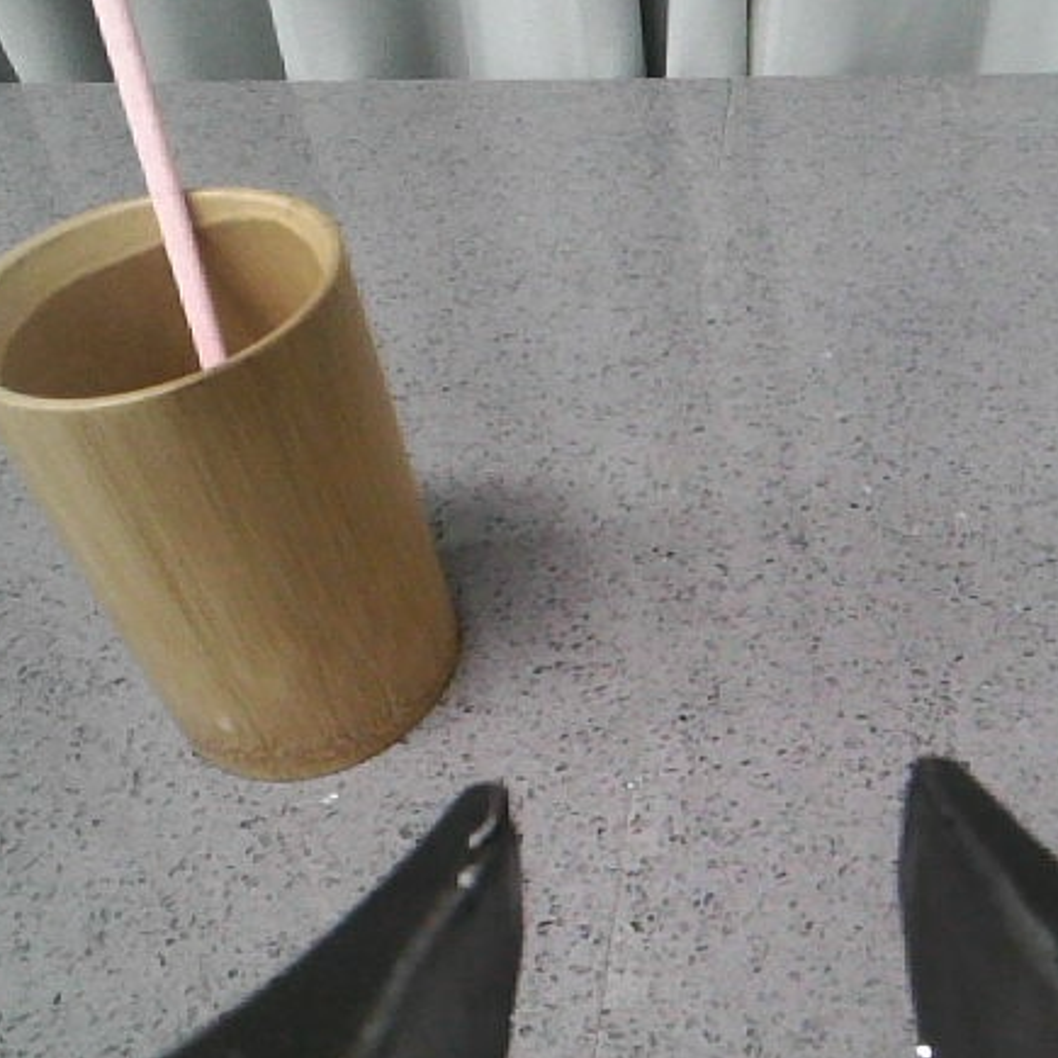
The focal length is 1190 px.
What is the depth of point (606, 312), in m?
0.464
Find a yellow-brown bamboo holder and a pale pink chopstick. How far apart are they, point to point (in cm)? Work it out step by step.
Yellow-brown bamboo holder: pixel (234, 502), depth ≈ 24.7 cm
Pale pink chopstick: pixel (137, 110), depth ≈ 25.8 cm
Difference in the image plane ≈ 8.7 cm
Depth difference = 25.8 - 24.7 = 1.1 cm
Straight-line distance = sqrt(difference in the image plane^2 + depth difference^2) = sqrt(8.7^2 + 1.1^2) = 8.8 cm
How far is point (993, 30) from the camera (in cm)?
61.8
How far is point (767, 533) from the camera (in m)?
0.374
